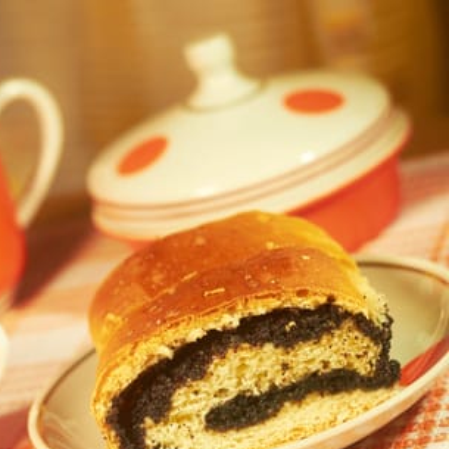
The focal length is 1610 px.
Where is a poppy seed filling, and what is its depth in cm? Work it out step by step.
Position in the image: (245, 405)
Edges: (106, 420), (389, 329)
Span in the image = √((389 - 106)² + (420 - 329)²) = 297 px
Actual span ≈ 8.7 cm
Depth = focal length · actual span / span in the image = 1610 · 8.7 / 297 = 47.2 cm
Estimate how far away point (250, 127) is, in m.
0.59
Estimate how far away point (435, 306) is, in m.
0.49
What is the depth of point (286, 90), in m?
0.61
